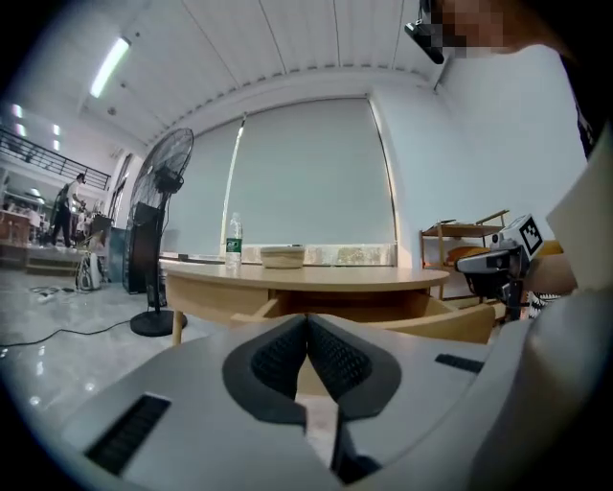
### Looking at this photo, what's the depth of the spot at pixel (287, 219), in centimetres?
About 145.2 centimetres

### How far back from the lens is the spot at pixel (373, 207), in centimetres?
About 130.9 centimetres

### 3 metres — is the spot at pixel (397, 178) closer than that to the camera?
Yes

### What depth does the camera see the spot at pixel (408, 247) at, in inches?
About 41.0 inches

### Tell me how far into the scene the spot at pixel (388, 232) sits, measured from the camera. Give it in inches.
About 49.5 inches

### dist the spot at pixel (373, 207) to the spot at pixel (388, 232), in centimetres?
About 27.9 centimetres

